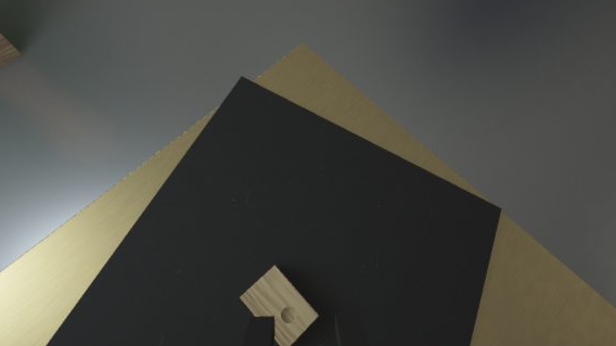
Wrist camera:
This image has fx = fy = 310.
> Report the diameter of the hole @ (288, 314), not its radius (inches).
0.7 inches
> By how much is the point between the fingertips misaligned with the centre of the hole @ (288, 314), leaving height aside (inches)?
0.5 inches
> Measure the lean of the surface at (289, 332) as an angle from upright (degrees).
90 deg
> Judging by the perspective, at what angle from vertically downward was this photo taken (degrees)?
23 deg
